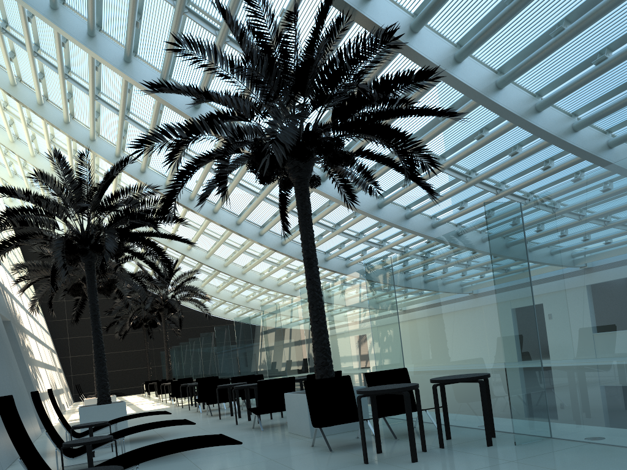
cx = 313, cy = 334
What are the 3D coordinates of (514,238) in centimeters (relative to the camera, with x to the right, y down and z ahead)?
(222, -106, 591)

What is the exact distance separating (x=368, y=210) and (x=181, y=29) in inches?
262

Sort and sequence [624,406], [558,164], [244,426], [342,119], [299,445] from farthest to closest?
[558,164]
[244,426]
[342,119]
[299,445]
[624,406]

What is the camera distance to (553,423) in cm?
583

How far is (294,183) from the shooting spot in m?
8.77

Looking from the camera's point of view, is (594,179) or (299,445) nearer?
(594,179)

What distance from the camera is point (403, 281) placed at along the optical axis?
834 cm

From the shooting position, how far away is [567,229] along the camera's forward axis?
5.44 m

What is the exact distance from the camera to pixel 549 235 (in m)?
5.66

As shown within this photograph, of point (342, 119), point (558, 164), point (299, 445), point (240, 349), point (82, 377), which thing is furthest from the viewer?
point (82, 377)

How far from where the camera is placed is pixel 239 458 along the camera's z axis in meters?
6.88

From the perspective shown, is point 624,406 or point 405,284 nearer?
point 624,406

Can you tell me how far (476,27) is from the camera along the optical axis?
912cm

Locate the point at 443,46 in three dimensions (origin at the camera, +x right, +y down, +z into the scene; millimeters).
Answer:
(2270, -5041, 9356)

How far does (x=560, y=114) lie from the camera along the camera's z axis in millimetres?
10305

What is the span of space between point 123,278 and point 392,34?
44.6 ft

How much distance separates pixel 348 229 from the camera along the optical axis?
18837mm

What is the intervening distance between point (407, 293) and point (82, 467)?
17.7ft

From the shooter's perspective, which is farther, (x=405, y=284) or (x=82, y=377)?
(x=82, y=377)

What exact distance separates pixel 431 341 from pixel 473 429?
144cm

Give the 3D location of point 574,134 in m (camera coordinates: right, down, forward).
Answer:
(5.09, -3.90, 10.41)

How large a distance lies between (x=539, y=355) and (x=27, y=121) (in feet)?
71.6

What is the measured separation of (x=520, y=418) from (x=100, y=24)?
13.4 metres
